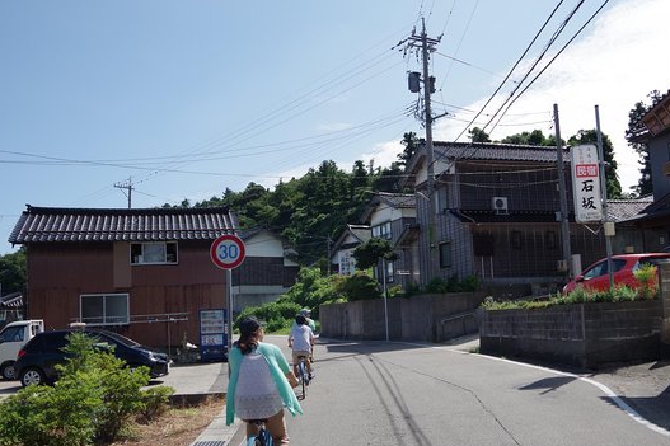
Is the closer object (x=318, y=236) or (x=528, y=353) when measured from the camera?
(x=528, y=353)

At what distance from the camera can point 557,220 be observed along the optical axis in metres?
30.1

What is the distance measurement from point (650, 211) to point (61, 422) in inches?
1013

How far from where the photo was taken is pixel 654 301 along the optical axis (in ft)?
44.8

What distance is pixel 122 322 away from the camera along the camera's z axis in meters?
23.7

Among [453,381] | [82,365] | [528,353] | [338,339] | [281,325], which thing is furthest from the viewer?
[281,325]

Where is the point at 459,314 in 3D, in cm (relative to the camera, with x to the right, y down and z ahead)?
(489, 359, 2611)

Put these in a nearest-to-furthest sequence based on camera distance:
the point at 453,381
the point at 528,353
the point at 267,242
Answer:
the point at 453,381 → the point at 528,353 → the point at 267,242

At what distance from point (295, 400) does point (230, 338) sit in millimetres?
5388

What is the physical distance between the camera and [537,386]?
11.6 m

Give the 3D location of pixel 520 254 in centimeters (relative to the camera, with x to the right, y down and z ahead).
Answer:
(843, 144, 3014)

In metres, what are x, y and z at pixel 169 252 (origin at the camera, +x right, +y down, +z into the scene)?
(-5.92, 1.06, 24.44)

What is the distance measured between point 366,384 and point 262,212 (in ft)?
187

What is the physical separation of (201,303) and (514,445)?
18146 mm

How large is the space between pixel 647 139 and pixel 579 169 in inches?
558

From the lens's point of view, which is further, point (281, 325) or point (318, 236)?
point (318, 236)

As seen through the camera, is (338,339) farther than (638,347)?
Yes

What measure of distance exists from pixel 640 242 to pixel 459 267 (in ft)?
28.4

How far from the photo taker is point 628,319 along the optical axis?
1344cm

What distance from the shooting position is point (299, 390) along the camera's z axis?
1328 centimetres

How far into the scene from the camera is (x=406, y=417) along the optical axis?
9.57 meters

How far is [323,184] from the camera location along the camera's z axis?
68143 mm

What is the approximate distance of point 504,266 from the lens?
2987 centimetres
